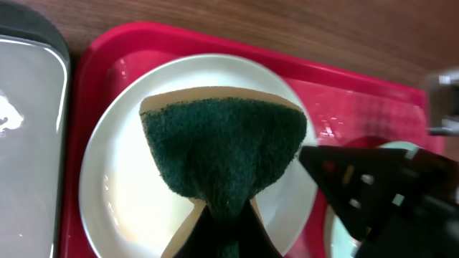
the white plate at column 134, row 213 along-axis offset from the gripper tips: 6cm
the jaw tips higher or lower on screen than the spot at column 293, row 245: higher
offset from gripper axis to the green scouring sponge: 0cm to the left and 4cm up
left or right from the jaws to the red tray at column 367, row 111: right
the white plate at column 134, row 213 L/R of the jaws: left
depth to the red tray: 26cm
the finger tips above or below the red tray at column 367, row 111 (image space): below
